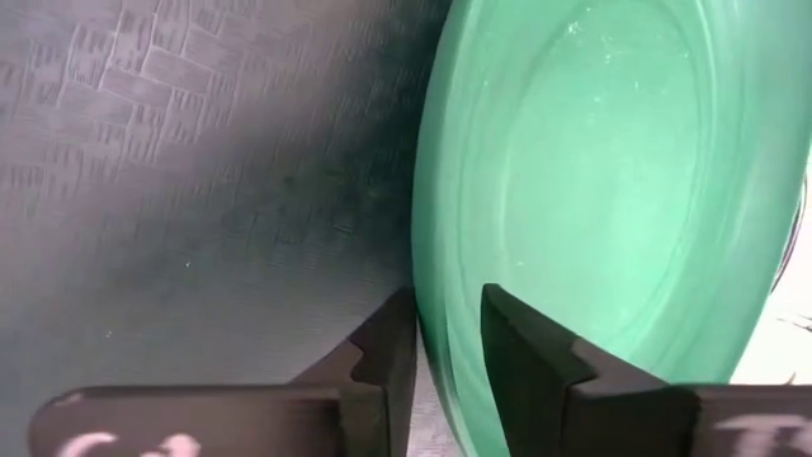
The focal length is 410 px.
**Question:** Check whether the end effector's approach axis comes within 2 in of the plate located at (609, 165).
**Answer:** No.

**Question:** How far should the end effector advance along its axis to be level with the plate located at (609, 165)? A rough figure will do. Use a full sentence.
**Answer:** The forward distance from the fingertips along the approach axis to the plate located at (609, 165) is 6 cm.

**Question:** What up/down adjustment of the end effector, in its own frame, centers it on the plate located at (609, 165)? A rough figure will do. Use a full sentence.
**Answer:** The TCP, moving up or down in the gripper's frame to center on the plate located at (609, 165), needs to go 3 cm up.

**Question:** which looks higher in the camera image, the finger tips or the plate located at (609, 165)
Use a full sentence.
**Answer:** In the camera image, the plate located at (609, 165) appears higher than the finger tips.

